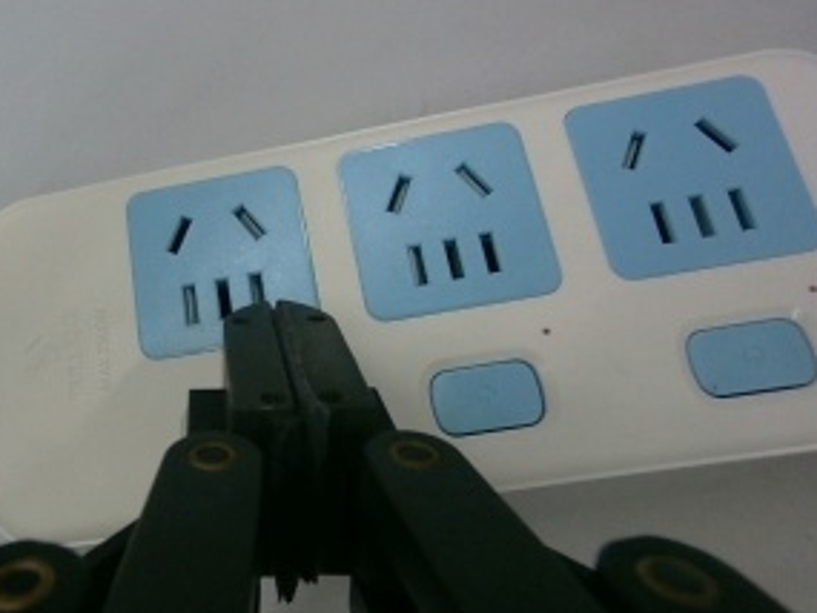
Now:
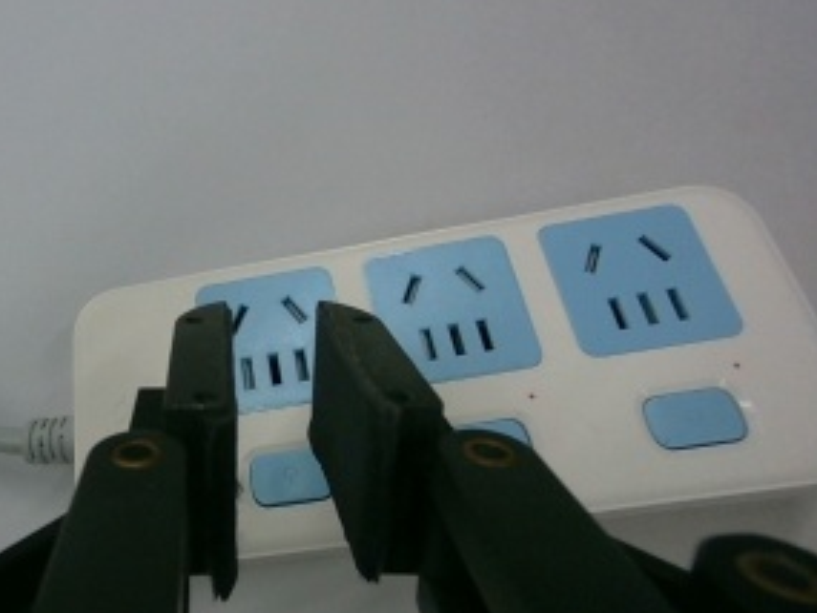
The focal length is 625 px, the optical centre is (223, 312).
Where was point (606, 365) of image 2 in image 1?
[643, 290]
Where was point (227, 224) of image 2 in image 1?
[177, 114]
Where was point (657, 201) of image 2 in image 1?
[725, 72]
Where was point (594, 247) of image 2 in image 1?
[637, 135]
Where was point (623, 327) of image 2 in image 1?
[668, 241]
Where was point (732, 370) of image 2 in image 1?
[806, 296]
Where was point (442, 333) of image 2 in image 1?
[436, 251]
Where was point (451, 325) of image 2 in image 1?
[447, 240]
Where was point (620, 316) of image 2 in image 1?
[665, 226]
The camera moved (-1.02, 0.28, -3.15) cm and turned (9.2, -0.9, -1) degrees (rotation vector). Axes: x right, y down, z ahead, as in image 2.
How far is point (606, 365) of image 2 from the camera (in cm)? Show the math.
Same point in image 1: (643, 290)
Lens distortion: small
Corrected for the turn = (643, 290) rotated by (-9.2, 0.9, 1) degrees = (660, 399)
Disparity in x = 660 - 606 = 54 px
Pixels from centre = 660 - 223 = 437 px
Depth = (focal length × move right - pixels from centre × move ahead) / disparity = (625 × (-1.02) - 437 × (-3.15)) / 54 = (-637.5 - (-1376.55)) / 54 = 739.05 / 54 = 13.7 cm
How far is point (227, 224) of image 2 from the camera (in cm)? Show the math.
Same point in image 1: (177, 114)
Lens distortion: small
Corrected for the turn = (177, 114) rotated by (-9.2, 0.9, 1) degrees = (191, 219)
Disparity in x = 191 - 227 = -36 px
Pixels from centre = 191 - 223 = -32 px
Depth = (focal length × move right - pixels from centre × move ahead) / disparity = (625 × (-1.02) - (-32) × (-3.15)) / (-36) = (-637.5 - 100.8) / (-36) = -738.3 / (-36) = 20.5 cm
